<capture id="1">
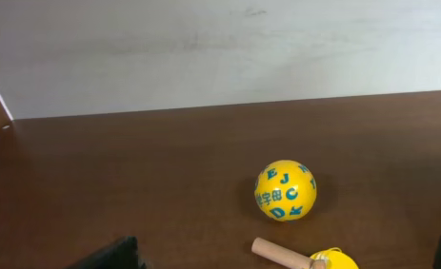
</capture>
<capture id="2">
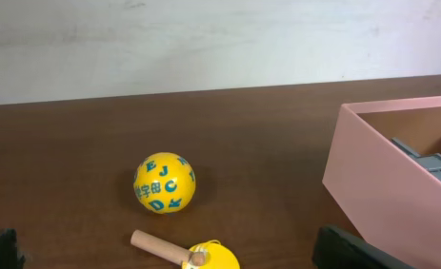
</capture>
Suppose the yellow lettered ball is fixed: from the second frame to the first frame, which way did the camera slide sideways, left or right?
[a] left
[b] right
a
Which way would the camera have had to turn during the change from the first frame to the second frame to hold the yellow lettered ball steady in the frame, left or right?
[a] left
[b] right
a
